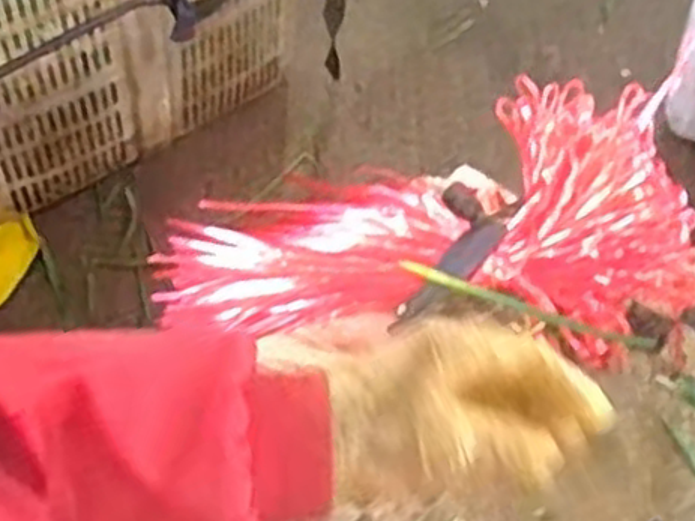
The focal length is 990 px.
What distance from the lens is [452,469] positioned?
38.2cm

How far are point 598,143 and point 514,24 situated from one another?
0.627 meters

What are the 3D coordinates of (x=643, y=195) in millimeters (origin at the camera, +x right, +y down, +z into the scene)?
(179, -39, 611)

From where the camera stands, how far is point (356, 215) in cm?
68.8

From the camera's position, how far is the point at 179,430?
34.9 centimetres

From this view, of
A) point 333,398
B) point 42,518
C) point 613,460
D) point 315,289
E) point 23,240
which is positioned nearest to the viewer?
point 42,518

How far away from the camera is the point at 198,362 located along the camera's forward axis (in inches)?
14.31

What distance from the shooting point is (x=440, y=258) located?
654 mm

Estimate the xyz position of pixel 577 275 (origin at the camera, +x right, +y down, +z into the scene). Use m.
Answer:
(0.144, 0.010, 0.632)

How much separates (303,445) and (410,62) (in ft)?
2.867

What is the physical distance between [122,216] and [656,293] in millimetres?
592

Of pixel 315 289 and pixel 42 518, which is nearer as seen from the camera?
pixel 42 518

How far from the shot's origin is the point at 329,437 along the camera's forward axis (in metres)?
0.367

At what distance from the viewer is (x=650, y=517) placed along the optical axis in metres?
0.577

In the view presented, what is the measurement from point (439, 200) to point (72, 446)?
0.392m

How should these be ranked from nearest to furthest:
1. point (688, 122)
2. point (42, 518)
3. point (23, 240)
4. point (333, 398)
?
point (42, 518)
point (333, 398)
point (23, 240)
point (688, 122)

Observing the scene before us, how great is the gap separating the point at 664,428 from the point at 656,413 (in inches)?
0.40

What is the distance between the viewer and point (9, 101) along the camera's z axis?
879mm

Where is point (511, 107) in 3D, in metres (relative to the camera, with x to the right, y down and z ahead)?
(0.105, -0.099, 0.648)

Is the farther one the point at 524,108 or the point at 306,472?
the point at 524,108

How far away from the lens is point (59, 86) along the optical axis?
0.901m

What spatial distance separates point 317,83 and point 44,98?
35.0cm

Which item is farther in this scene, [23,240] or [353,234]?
[23,240]
